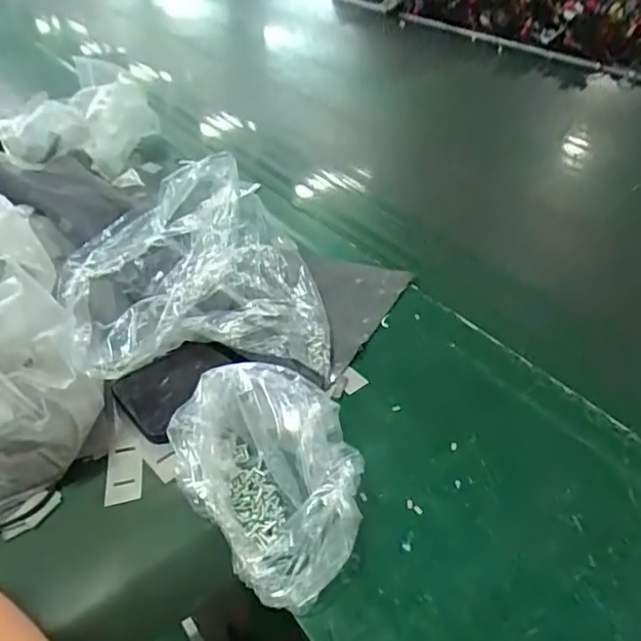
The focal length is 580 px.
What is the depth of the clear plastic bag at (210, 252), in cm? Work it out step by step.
Opposite edges: (58, 298), (322, 298)
Actual size ≈ 22.8 cm
Size in pixels = 322 - 58 = 264 px
Depth = focal length × actual size / size in pixels = 580 × 22.8 / 264 = 50.1 cm
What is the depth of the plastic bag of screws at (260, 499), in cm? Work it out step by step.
Opposite edges: (206, 372), (335, 577)
Actual size ≈ 16.3 cm
Size in pixels = √((335 - 206)² + (577 - 372)²) = 242 px
Depth = focal length × actual size / size in pixels = 580 × 16.3 / 242 = 39.1 cm
